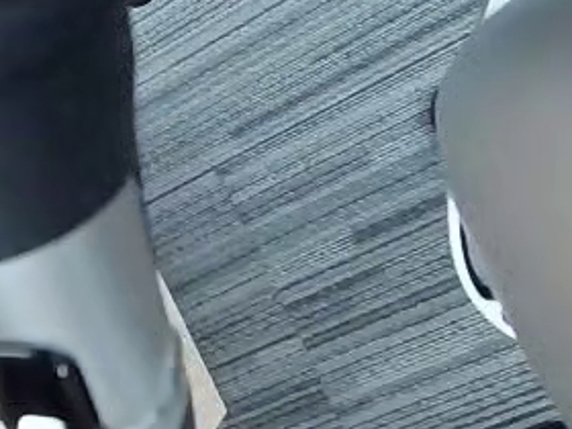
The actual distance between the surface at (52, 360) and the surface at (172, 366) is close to 1.8 cm.
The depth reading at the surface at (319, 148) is 60.6 cm.
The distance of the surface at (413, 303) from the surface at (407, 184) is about 10.7 cm.
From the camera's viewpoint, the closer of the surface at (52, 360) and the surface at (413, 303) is the surface at (52, 360).
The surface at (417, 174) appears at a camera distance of 59.5 cm.
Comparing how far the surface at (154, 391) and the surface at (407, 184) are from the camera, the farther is the surface at (407, 184).
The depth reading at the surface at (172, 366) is 7.7 cm.
